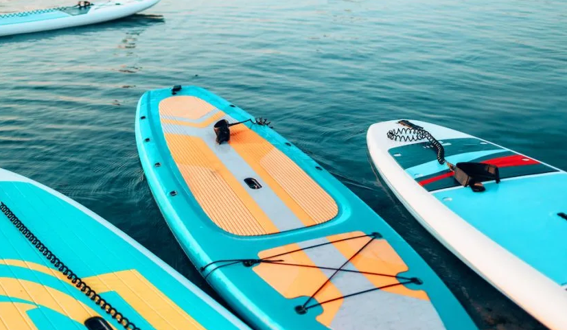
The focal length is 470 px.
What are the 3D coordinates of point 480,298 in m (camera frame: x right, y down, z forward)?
(2.28, 1.55, 5.55)

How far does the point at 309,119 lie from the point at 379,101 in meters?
2.01

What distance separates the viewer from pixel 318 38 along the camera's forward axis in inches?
626

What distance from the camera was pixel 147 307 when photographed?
4.54 meters

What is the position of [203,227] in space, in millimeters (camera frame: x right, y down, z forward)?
(-980, 763, 5757)

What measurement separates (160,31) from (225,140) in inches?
449

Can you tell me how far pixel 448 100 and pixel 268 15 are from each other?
10.3m

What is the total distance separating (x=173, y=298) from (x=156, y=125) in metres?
4.47

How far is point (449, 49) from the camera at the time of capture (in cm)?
1444

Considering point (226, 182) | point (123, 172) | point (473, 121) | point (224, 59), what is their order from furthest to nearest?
point (224, 59), point (473, 121), point (123, 172), point (226, 182)

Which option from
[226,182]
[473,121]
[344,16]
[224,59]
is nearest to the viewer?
[226,182]

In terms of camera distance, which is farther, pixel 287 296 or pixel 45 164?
pixel 45 164

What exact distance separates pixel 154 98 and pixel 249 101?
2.53 m

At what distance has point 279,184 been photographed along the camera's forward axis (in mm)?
6619

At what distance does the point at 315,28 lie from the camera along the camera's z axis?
17059 millimetres

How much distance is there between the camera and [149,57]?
1470 cm

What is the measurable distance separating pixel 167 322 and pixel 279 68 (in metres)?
10.1

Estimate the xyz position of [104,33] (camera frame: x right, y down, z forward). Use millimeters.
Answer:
(-6660, -4883, 17322)

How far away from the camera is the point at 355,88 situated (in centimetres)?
1196

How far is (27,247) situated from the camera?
17.3ft

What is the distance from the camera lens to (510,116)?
10117mm

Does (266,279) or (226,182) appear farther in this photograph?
(226,182)

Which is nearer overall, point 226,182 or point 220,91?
point 226,182
